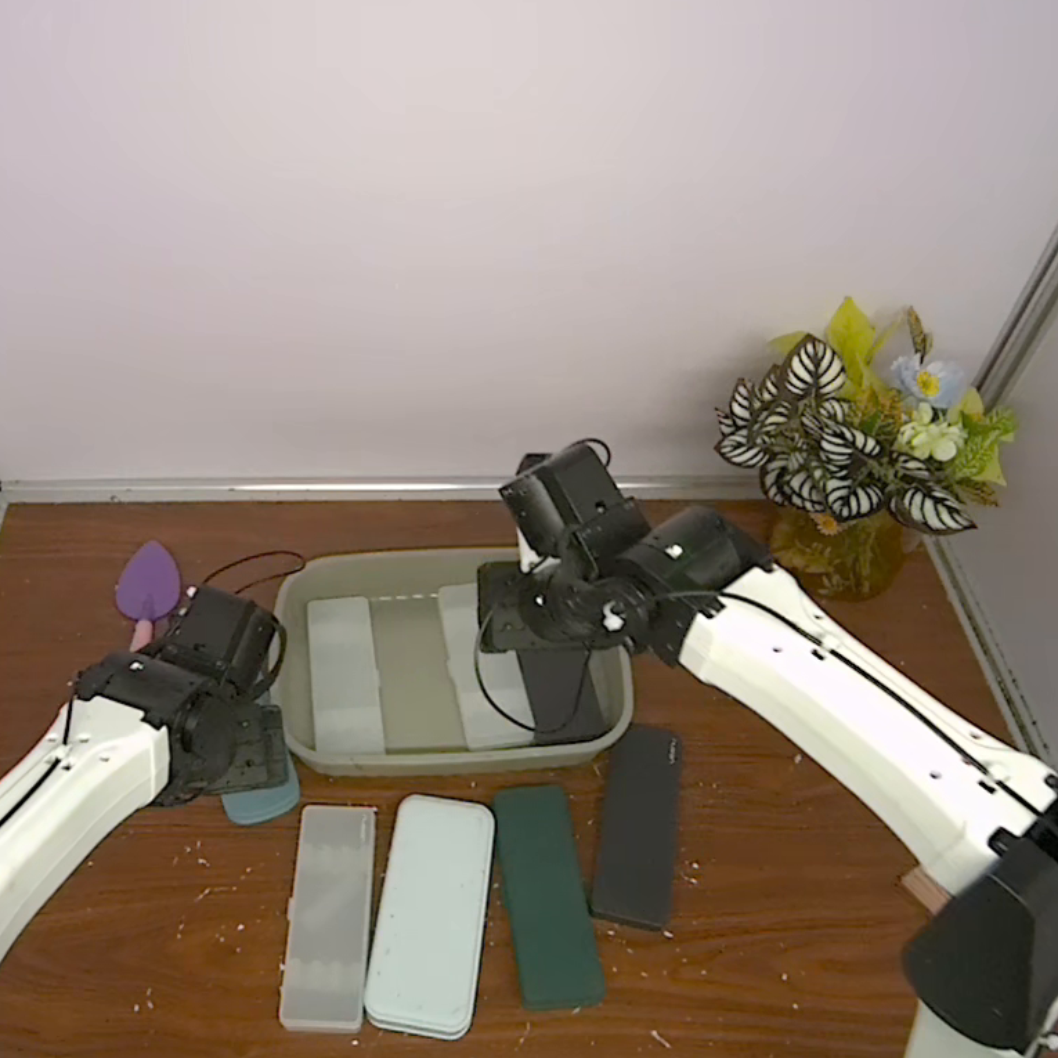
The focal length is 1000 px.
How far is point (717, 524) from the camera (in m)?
0.58
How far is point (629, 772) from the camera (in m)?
0.98
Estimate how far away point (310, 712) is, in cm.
101.4
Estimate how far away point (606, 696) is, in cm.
102.7
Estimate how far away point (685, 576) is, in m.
0.56
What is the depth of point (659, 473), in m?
1.27
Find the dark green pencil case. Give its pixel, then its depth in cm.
(542, 865), 90.2 cm
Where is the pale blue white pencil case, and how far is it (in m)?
(437, 883), 0.888 m
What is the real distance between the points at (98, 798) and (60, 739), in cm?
4.4
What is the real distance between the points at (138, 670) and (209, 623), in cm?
7.5
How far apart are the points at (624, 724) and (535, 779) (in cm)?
10.4
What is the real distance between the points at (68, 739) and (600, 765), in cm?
58.0
